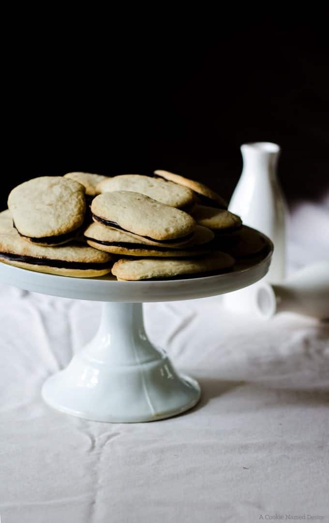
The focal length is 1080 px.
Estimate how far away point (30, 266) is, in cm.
67.4
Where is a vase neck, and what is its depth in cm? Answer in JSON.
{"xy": [260, 158], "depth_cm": 95.5}
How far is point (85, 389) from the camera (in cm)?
75.8
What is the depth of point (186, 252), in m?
0.68
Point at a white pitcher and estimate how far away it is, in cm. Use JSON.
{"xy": [263, 200], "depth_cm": 96.2}
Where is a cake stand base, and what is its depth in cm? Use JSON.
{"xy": [120, 374], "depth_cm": 75.6}
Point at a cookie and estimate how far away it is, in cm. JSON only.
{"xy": [141, 246], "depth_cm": 66.6}
